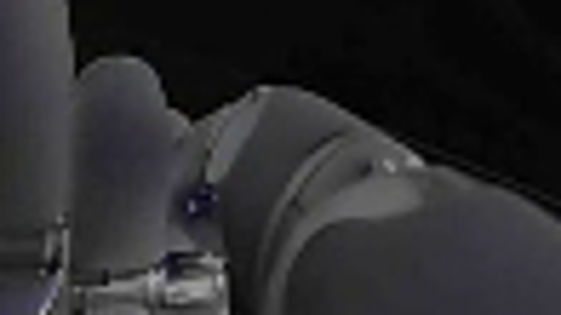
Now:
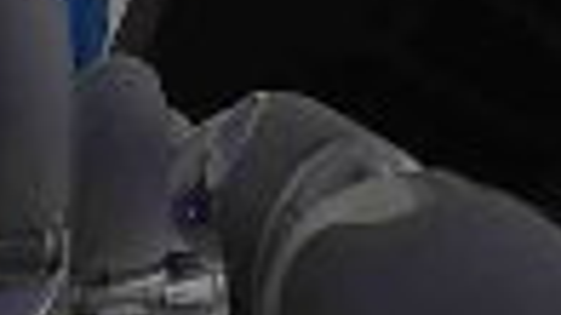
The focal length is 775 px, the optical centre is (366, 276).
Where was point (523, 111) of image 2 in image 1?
[454, 62]
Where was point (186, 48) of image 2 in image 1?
out of view
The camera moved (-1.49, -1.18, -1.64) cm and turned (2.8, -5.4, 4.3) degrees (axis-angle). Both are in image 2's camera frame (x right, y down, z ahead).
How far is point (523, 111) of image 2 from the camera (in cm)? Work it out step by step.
In image 1: (454, 62)
Lens distortion: too large to triangulate
Depth by eye: about 100.1 cm
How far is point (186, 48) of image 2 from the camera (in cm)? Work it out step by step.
In image 1: out of view, so can't triangulate
Depth by eye: about 91.3 cm
